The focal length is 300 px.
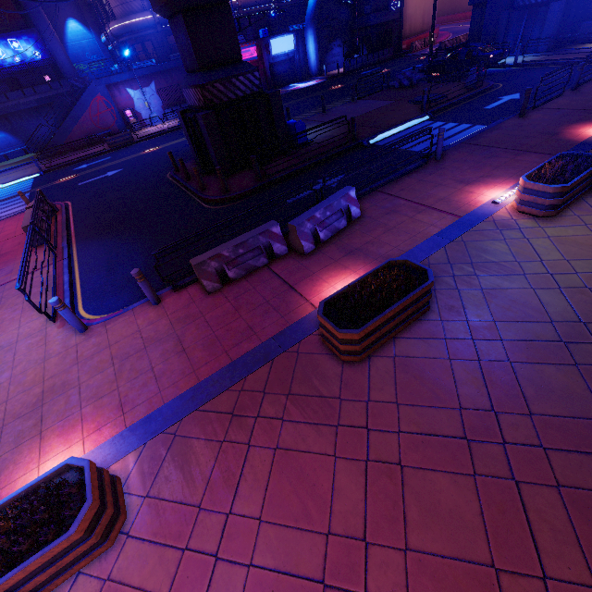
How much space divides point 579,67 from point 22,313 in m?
24.4

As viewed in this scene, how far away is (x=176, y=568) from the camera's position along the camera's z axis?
3.61 metres

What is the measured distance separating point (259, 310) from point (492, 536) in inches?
204

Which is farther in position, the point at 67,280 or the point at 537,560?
the point at 67,280

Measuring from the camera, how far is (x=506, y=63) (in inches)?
858

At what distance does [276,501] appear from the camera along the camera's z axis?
3.94 m

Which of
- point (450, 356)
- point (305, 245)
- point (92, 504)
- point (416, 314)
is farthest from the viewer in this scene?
point (305, 245)

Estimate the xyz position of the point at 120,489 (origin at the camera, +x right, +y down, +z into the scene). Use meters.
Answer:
(-2.53, 2.80, 4.28)

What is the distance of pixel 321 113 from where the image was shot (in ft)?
68.3

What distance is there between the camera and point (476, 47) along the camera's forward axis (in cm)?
2017

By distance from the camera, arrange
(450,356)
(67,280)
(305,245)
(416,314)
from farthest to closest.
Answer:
1. (67,280)
2. (305,245)
3. (416,314)
4. (450,356)

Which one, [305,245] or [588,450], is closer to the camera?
[588,450]

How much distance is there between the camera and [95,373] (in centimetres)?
628

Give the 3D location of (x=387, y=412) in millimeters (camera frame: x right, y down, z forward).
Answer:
(1398, 1782, 4543)

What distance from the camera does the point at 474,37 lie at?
27.0m

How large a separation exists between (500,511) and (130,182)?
20.6m

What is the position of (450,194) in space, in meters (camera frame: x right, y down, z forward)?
(4.76, -3.11, 9.09)

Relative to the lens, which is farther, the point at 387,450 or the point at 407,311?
the point at 407,311

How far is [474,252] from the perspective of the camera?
6.91 m

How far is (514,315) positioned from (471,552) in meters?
3.87

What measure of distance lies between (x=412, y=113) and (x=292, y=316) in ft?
52.8

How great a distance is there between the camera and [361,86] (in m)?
26.9

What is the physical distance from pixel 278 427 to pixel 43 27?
164 feet
